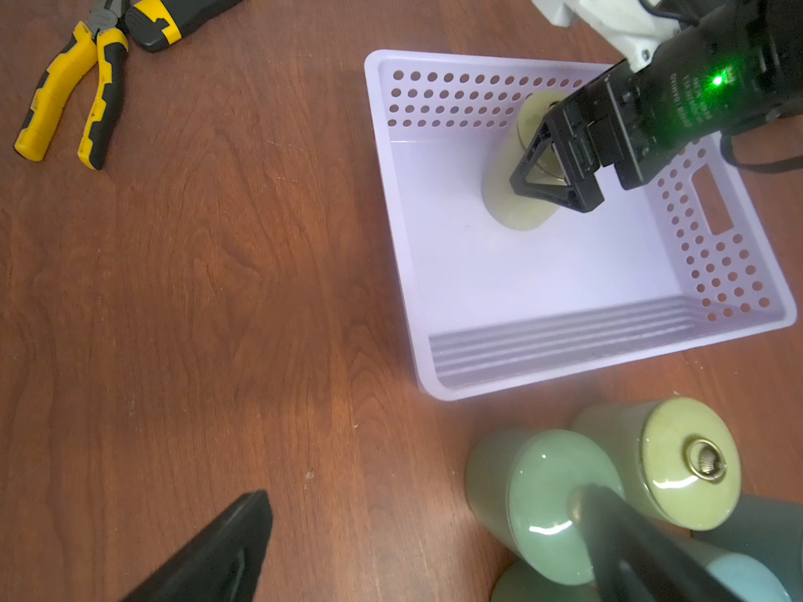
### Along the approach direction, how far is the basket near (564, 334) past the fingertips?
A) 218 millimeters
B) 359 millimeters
A

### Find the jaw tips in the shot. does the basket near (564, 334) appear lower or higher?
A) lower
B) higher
B

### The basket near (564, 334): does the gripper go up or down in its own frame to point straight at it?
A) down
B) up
A

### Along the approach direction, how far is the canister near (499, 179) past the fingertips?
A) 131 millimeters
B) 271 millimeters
B

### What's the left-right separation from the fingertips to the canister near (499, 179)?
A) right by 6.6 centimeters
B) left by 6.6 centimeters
A

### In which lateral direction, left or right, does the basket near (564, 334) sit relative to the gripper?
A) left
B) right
B

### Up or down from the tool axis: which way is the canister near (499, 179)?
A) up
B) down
A

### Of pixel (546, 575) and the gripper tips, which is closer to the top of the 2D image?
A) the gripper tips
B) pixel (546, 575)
A

